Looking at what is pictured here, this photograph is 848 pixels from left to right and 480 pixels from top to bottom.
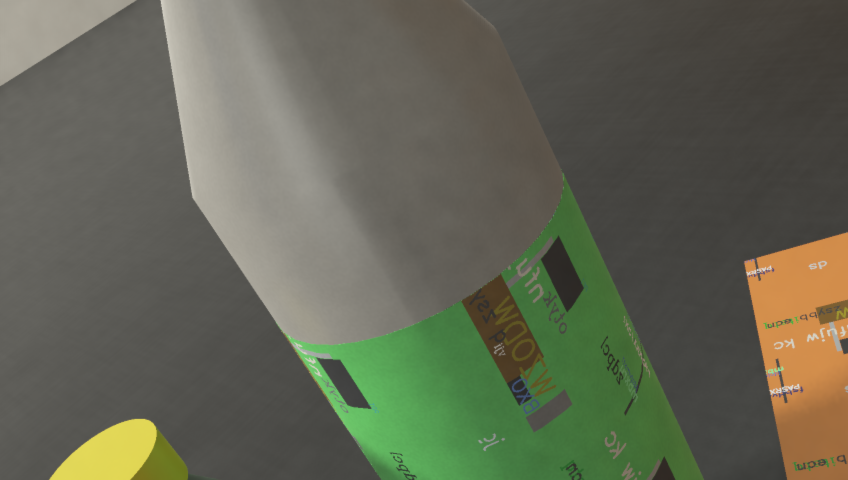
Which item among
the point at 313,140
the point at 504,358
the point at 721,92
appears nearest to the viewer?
the point at 313,140

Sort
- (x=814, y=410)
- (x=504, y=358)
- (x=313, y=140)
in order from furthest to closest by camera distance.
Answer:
(x=814, y=410)
(x=504, y=358)
(x=313, y=140)

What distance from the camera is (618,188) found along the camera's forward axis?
0.518 meters

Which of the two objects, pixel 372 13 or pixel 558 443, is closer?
pixel 372 13

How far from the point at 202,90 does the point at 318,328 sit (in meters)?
0.054

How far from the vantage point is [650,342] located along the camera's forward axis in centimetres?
39.9

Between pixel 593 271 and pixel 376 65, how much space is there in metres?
0.073

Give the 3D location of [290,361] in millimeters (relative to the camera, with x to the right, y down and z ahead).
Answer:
(-73, 67, 526)

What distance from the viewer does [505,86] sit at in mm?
197

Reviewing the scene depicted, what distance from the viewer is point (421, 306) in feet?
0.633

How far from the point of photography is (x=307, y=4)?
17.8 centimetres

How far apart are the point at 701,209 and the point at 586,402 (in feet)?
0.895

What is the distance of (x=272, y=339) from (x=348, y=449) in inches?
5.48

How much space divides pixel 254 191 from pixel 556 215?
0.213 feet

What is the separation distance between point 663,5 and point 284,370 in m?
0.400

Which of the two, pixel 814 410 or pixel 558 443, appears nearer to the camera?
pixel 558 443

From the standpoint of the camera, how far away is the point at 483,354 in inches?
7.87

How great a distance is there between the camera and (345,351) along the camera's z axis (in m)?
0.203

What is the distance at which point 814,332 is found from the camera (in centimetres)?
33.8

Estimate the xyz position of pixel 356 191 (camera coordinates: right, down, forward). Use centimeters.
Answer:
(-1.3, -0.9, 18.1)

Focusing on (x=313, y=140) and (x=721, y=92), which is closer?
(x=313, y=140)

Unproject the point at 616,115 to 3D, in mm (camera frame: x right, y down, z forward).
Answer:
(119, -77, 594)

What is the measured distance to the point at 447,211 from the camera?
187 mm
